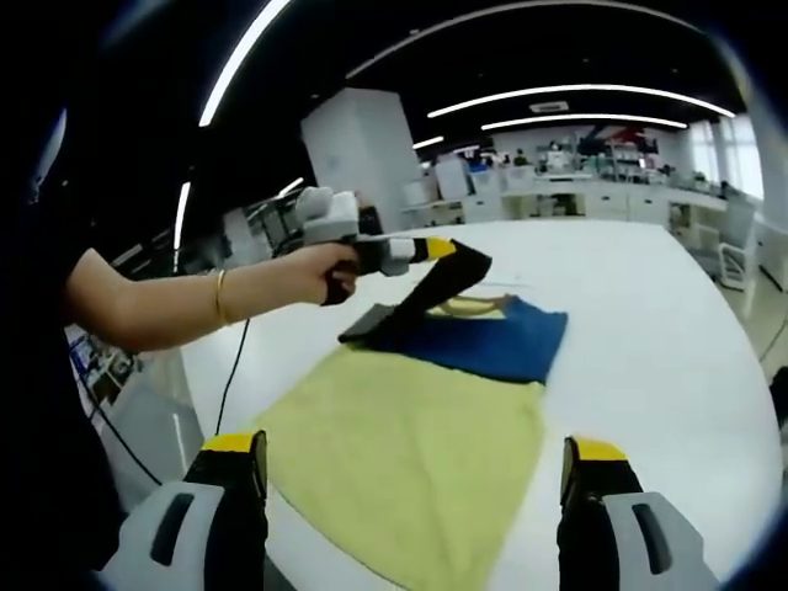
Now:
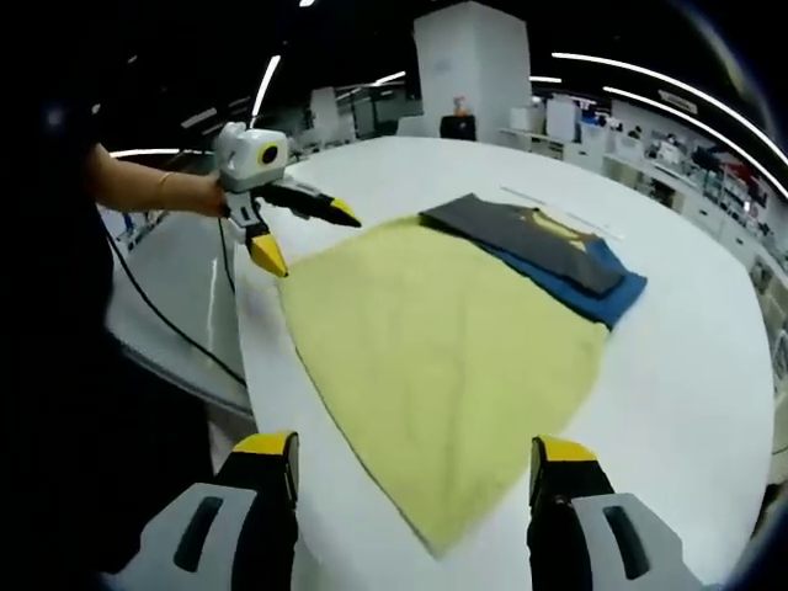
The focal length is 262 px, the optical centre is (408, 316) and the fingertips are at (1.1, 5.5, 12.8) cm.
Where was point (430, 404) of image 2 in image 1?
[409, 511]
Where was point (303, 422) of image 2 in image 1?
[310, 552]
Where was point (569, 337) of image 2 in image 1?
[507, 408]
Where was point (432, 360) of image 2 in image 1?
[397, 473]
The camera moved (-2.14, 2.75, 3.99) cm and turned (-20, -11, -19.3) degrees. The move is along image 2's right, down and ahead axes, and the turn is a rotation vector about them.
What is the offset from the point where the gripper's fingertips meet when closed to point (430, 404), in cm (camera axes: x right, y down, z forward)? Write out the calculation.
Match in image 1: (409, 511)
Lens distortion: too large to triangulate
Depth by eye ≈ 18.1 cm
Right of the camera ≈ 1.6 cm
Down from the camera ≈ 6.3 cm
Offset = (right, down, depth) - fingertips = (1.6, 6.3, 18.1) - (1.1, 5.5, 12.8) = (0.5, 0.8, 5.3) cm
If I closed now, would that point be between the fingertips? no
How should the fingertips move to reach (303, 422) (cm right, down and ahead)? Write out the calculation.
Match in image 1: (310, 552)
Lens distortion: too large to triangulate
Depth by eye ≈ 18.0 cm
Right of the camera ≈ -8.2 cm
Down from the camera ≈ 8.3 cm
Offset = (right, down, depth) - fingertips = (-8.2, 8.3, 18.0) - (1.1, 5.5, 12.8) = (-9.3, 2.8, 5.2) cm
If I closed now, would that point be between the fingertips? no
